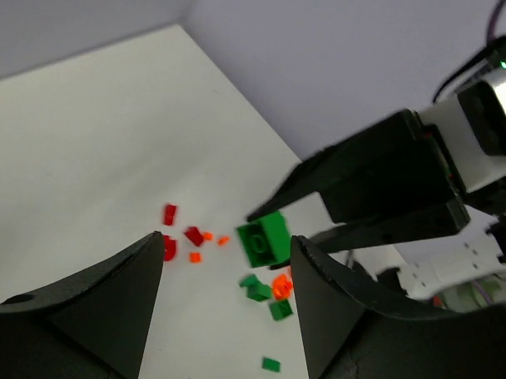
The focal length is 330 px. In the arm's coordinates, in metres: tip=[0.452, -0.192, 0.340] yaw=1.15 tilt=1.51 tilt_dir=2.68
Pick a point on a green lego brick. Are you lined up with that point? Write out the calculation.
Green lego brick: at (265, 237)
Where the gripper would land if lowered vertically: (62, 347)
Gap right in the picture ≈ 0.055 m
Gap up in the picture ≈ 0.036 m
Picture right, in the arm's axes = (cos(yaw), sin(yaw)) = (cos(1.15), sin(1.15)) = (0.408, 0.913)
Picture up, in the arm's axes = (-sin(yaw), cos(yaw)) = (-0.913, 0.408)
Move = gap right * picture right + gap up * picture up = 0.055 * (0.408, 0.913) + 0.036 * (-0.913, 0.408) = (-0.010, 0.065) m
Goal = tip + move = (0.452, -0.192) + (-0.010, 0.065) = (0.442, -0.127) m
Length of the move = sqrt((-0.010)^2 + 0.065^2) = 0.066 m
Lined up (within 0.02 m)? 0.066 >= 0.02, so no
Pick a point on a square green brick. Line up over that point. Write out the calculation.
Square green brick: at (259, 292)
Where the gripper would land if lowered vertically: (62, 347)
Gap right in the picture ≈ 0.271 m
Gap up in the picture ≈ 0.118 m
Picture right, in the arm's axes = (cos(yaw), sin(yaw)) = (cos(1.15), sin(1.15)) = (0.408, 0.913)
Picture up, in the arm's axes = (-sin(yaw), cos(yaw)) = (-0.913, 0.408)
Move = gap right * picture right + gap up * picture up = 0.271 * (0.408, 0.913) + 0.118 * (-0.913, 0.408) = (0.003, 0.296) m
Goal = tip + move = (0.452, -0.192) + (0.003, 0.296) = (0.455, 0.104) m
Length of the move = sqrt(0.003^2 + 0.296^2) = 0.296 m
Already lined up (within 0.02 m)? 0.296 >= 0.02, so no
